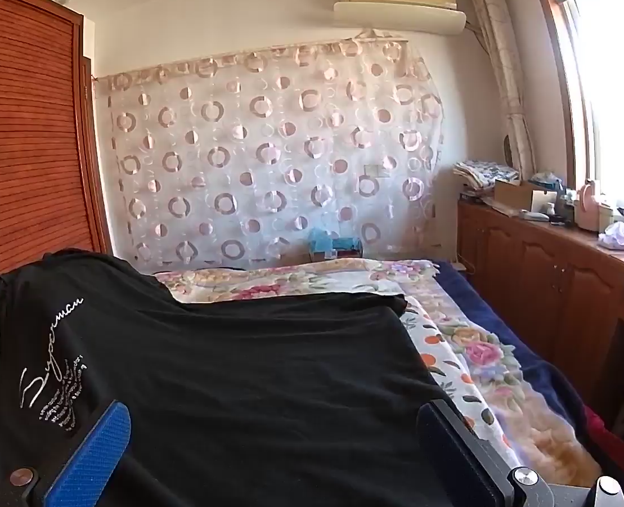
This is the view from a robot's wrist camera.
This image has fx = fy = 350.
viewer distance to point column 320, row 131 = 207 centimeters
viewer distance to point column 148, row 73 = 194 centimeters
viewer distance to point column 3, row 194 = 83 centimeters
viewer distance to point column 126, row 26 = 184 centimeters
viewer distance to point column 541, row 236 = 130 centimeters
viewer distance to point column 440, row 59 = 190 centimeters
